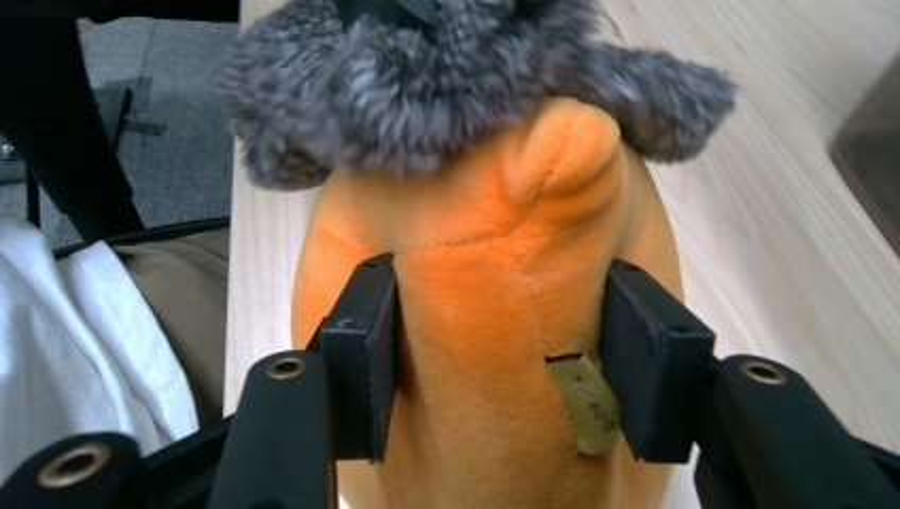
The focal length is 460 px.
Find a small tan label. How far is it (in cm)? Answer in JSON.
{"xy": [589, 408], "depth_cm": 8.3}
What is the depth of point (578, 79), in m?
0.096
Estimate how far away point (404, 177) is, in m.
0.086
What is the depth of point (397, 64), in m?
0.076
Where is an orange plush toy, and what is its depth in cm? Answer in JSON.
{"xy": [489, 264], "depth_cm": 9.4}
